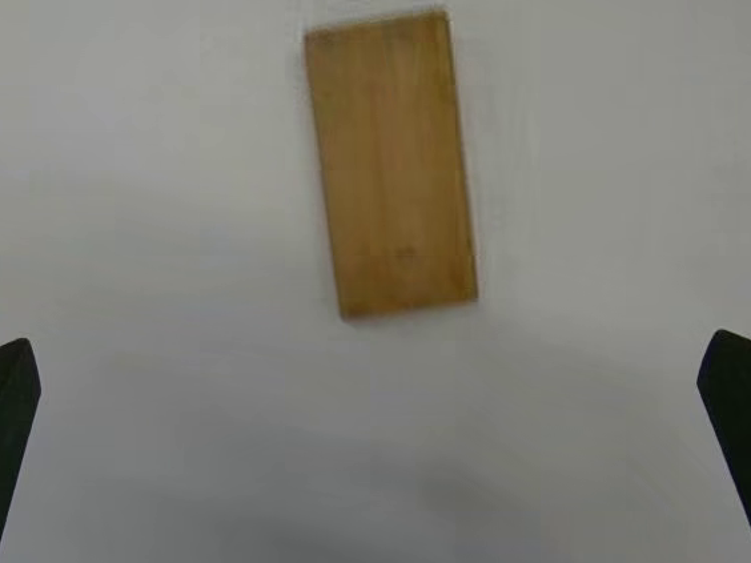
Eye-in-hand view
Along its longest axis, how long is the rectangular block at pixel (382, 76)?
Approx. 6.7 centimetres
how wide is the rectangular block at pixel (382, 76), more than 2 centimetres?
Yes
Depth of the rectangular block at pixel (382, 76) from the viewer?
Approx. 20.0 centimetres
